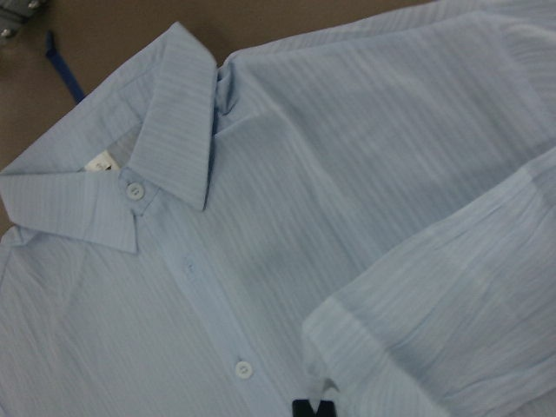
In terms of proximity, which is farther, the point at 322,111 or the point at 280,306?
the point at 280,306

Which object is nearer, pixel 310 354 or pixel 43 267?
pixel 310 354

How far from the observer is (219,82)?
26.4 cm

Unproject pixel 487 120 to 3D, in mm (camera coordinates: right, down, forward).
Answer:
(115, -48, 221)

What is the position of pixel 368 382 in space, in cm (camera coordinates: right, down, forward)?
(4.1, 7.9, 18.2)

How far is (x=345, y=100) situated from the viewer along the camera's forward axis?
9.56 inches

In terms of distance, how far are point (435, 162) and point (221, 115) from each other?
0.139 meters

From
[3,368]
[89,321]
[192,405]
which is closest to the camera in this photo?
[192,405]

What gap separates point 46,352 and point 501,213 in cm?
35.4

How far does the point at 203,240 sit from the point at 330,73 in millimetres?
139

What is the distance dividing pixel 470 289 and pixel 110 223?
9.67 inches

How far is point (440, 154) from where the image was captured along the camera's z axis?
23.0 cm

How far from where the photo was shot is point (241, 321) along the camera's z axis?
0.279 metres

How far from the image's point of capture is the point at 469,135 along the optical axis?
225mm

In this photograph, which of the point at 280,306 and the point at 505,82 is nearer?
the point at 505,82

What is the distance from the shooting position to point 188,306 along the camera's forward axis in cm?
29.0

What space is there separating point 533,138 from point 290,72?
0.467 feet

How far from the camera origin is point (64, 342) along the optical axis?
1.075ft

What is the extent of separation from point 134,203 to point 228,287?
0.093 metres

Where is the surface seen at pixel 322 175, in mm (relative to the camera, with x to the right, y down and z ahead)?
(27, -20, 251)

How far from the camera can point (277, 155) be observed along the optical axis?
0.259 m

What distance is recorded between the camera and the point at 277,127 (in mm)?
257

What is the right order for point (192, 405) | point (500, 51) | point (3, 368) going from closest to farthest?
point (500, 51), point (192, 405), point (3, 368)
